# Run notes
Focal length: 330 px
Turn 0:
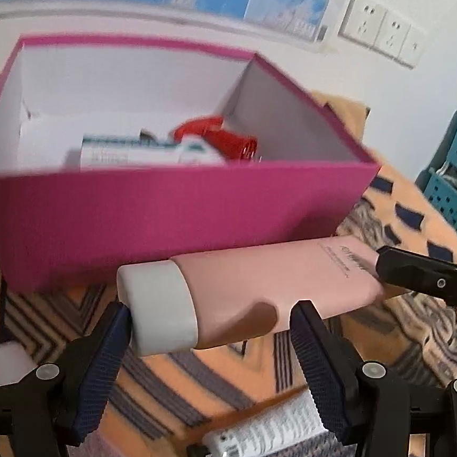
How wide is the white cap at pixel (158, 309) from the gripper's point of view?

2.3 cm

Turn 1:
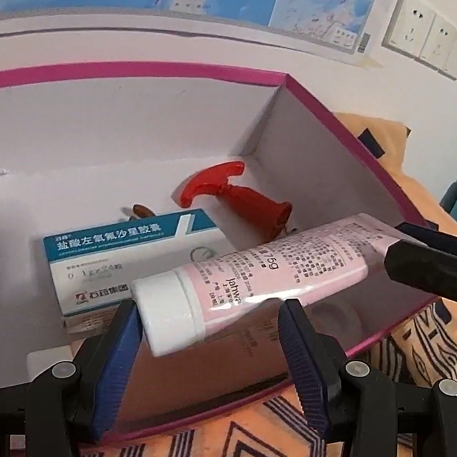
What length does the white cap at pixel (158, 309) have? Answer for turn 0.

3.6 cm

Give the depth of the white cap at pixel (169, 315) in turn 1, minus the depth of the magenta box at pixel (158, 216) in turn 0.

-8.0 cm

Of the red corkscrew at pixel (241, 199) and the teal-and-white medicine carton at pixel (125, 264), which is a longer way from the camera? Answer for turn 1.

The red corkscrew

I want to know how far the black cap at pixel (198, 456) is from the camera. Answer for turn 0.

14.1 cm

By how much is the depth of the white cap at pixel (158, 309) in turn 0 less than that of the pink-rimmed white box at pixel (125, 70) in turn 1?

11.7 cm

